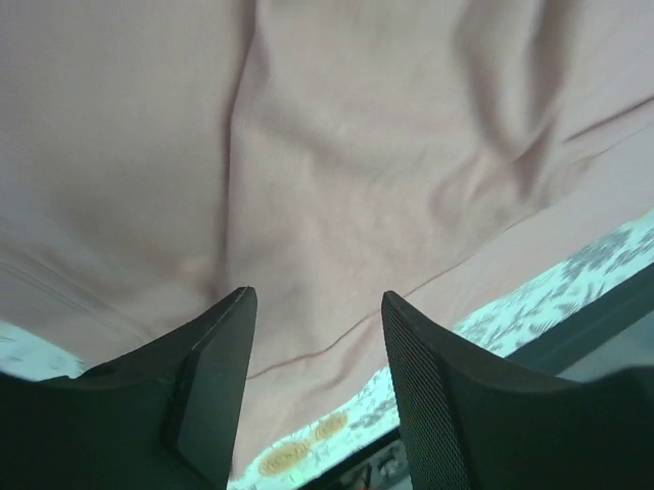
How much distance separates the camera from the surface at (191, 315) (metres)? It's 0.183 metres away.
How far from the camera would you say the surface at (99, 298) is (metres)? It's roughly 0.158 metres from the lens.
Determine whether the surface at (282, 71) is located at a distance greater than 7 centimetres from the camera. Yes.
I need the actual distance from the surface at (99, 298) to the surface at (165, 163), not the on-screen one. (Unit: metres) 0.062 metres or so.
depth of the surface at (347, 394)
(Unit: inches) It's roughly 11.2 inches from the lens.
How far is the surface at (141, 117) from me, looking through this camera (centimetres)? Roughly 13.0 centimetres.
